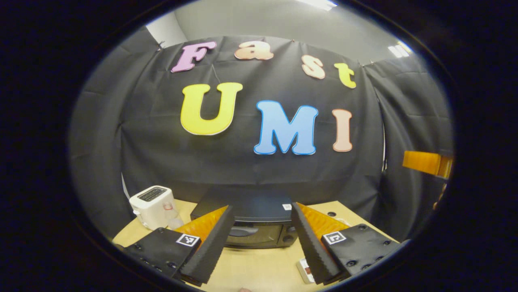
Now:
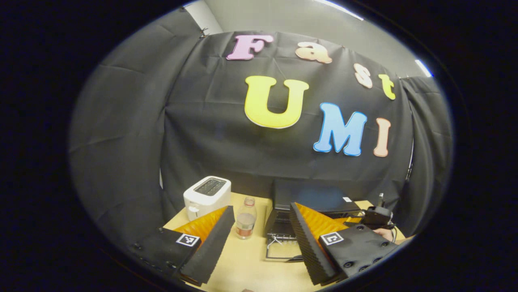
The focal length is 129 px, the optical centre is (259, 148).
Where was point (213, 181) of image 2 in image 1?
[156, 190]
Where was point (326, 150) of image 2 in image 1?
[270, 151]
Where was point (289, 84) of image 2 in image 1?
[221, 87]
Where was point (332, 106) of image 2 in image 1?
[271, 103]
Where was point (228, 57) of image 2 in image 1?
[172, 70]
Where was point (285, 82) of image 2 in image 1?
[219, 86]
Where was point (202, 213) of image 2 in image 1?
[144, 219]
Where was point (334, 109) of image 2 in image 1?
[275, 107]
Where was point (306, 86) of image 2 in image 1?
[240, 87]
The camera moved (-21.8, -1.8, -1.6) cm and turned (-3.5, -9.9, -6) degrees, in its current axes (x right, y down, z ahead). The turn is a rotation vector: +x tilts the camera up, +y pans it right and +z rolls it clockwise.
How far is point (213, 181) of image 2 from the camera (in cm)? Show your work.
In image 1: (156, 190)
Lens distortion: too large to triangulate
Estimated depth ≈ 53.9 cm
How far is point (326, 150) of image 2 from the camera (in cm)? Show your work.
In image 1: (270, 151)
Lens distortion: too large to triangulate
Estimated depth ≈ 68.1 cm
